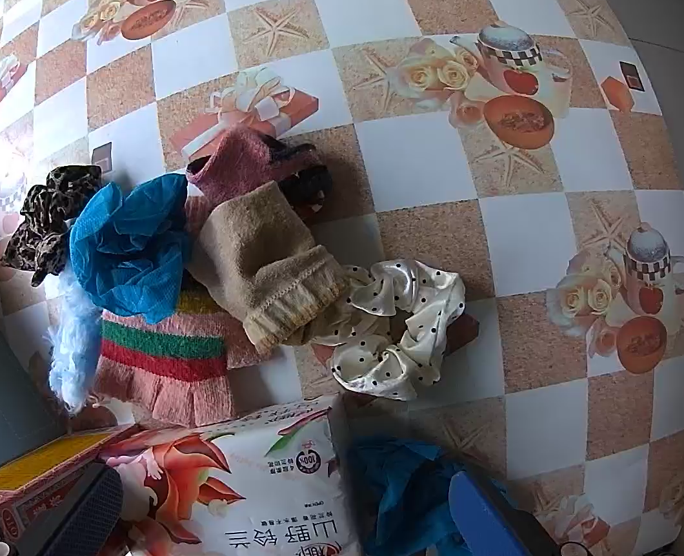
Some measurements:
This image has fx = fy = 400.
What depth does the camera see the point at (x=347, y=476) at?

0.186 metres, roughly.

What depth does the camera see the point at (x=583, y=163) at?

0.233 metres, roughly.

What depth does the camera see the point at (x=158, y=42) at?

0.254 metres, roughly.

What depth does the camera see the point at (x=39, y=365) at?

0.256 metres, roughly.

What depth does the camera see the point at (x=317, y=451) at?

0.180 metres, roughly.

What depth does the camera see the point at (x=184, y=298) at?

0.220 metres, roughly.

